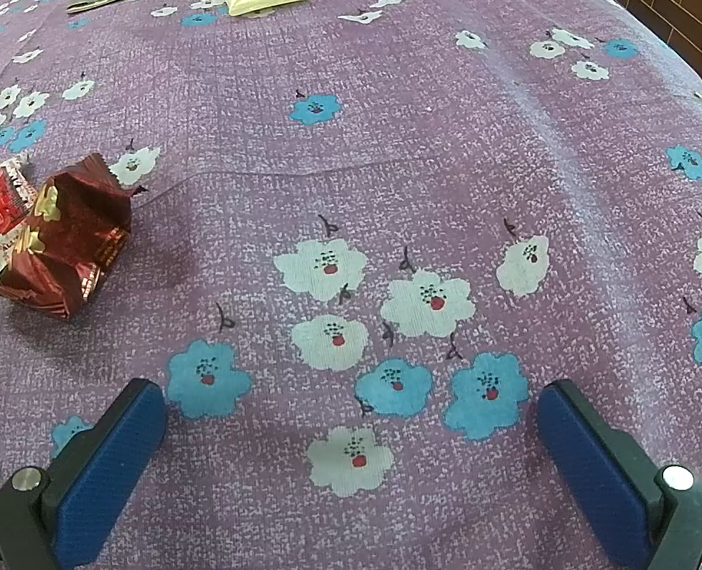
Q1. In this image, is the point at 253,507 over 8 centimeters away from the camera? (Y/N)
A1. Y

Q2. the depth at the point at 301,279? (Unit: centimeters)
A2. 13.4 centimeters, roughly.

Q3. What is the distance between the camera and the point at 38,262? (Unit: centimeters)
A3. It's 10.6 centimeters away.

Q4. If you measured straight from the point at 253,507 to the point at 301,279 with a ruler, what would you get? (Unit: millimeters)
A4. They're about 68 millimeters apart.

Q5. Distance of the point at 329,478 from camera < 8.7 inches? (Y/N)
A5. Y

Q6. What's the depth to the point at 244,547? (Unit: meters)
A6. About 0.093 meters from the camera.

